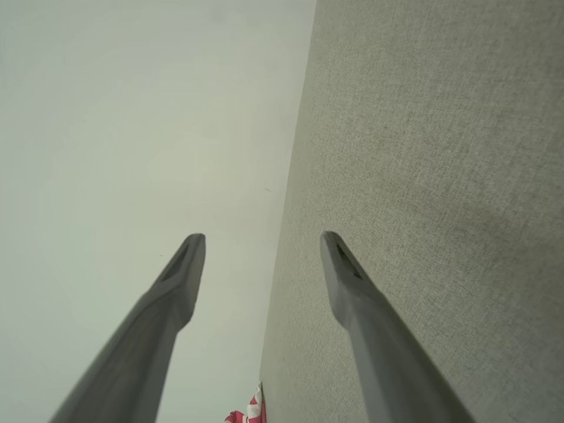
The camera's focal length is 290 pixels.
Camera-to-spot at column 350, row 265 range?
9.3 cm
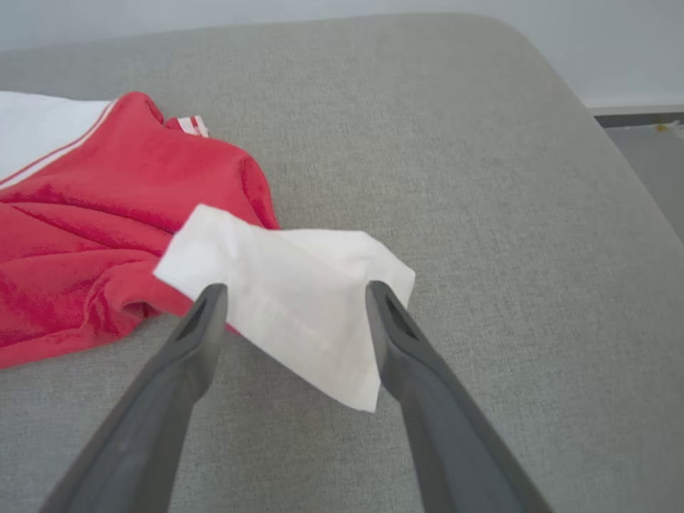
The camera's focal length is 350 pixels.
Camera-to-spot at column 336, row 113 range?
29.0 cm
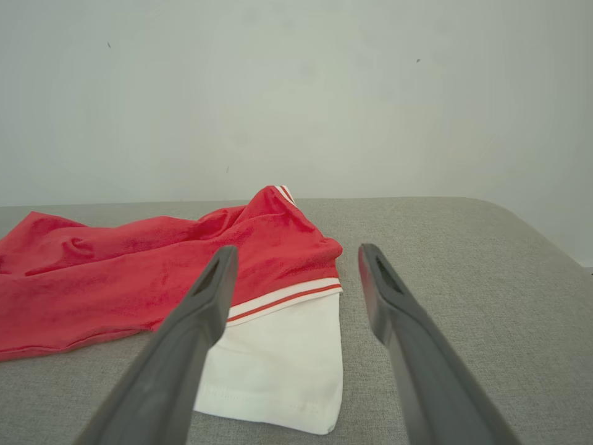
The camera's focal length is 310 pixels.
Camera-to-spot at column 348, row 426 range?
18.8 cm
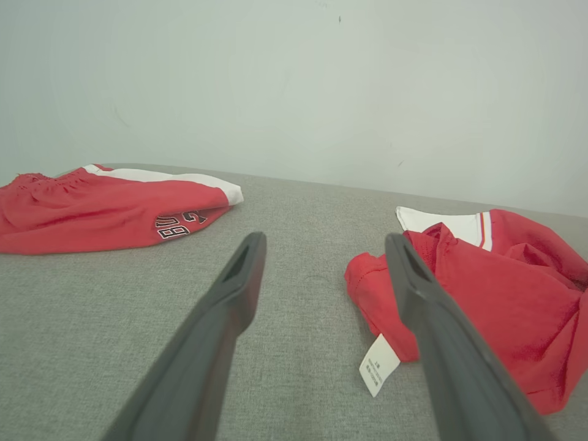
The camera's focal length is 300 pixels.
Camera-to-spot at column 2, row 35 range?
56.4 cm
